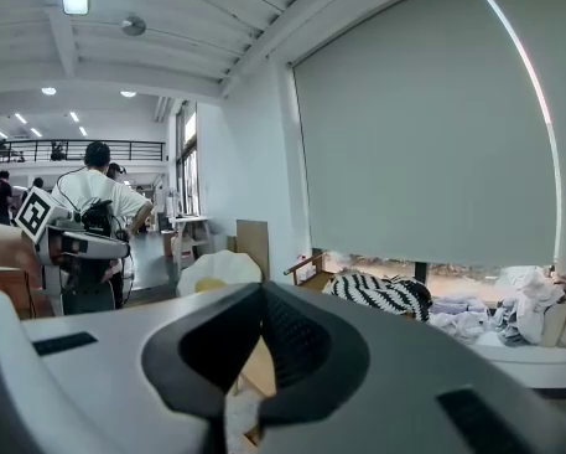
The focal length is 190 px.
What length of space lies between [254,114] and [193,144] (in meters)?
3.089

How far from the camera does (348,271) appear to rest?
1148 mm

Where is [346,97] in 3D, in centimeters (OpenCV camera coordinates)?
(50.7, -96.9, 119.8)

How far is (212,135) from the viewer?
2580 millimetres

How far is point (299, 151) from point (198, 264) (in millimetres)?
1608

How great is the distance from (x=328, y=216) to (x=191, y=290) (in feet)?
4.932

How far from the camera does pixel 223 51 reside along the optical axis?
57.14 inches

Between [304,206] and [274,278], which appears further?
[274,278]

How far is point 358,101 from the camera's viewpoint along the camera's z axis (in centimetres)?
113.7

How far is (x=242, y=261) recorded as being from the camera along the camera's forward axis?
2.043 m

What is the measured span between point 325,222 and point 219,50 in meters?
2.120

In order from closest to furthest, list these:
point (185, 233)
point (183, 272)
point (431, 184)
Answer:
point (431, 184) → point (183, 272) → point (185, 233)

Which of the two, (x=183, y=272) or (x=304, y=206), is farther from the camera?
(x=183, y=272)

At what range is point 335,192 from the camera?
1.463 m

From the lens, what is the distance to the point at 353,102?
1167 millimetres

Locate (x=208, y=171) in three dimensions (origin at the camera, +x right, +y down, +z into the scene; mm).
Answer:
(-1225, -886, 2850)

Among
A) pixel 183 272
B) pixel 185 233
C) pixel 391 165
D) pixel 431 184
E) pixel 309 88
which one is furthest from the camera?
pixel 185 233

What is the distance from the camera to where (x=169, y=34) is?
101.0 centimetres

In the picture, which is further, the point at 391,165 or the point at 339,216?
the point at 339,216

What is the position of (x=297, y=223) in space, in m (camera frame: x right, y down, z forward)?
(0.130, -0.025, 1.646)

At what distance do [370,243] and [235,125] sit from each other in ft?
6.430

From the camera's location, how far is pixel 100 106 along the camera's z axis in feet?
12.023

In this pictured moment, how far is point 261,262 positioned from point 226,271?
432 mm
